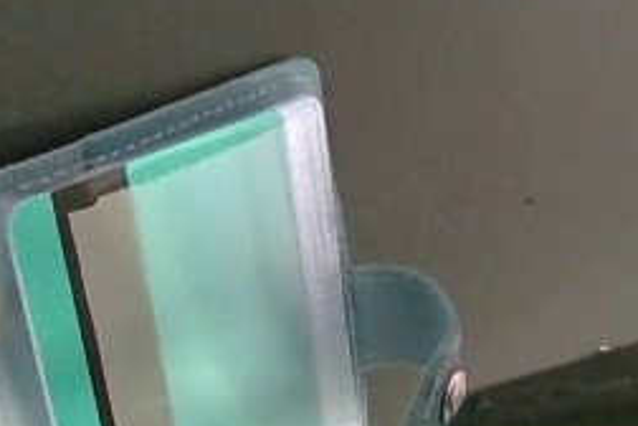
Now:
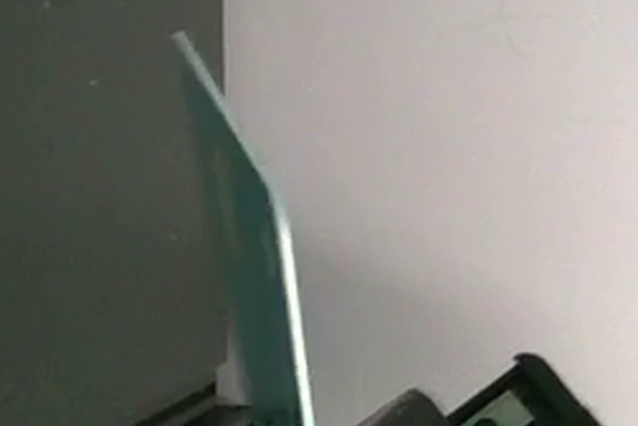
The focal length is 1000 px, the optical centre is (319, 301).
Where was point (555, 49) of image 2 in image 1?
out of view
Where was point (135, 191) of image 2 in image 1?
out of view
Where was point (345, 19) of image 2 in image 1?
out of view
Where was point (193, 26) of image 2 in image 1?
out of view
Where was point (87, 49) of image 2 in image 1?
out of view
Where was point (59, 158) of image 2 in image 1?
out of view
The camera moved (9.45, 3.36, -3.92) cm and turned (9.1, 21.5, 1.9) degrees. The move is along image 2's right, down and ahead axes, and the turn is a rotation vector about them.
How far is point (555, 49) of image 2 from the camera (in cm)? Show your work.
Match in image 1: out of view, so can't triangulate
Depth ~ 72.4 cm
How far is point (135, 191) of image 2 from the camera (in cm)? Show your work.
Match in image 1: out of view, so can't triangulate
Depth ~ 53.4 cm
